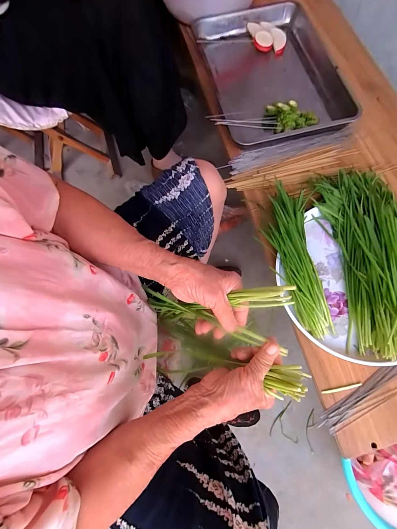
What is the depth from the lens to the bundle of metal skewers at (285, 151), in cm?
57.7
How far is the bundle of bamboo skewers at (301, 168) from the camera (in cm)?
55.9
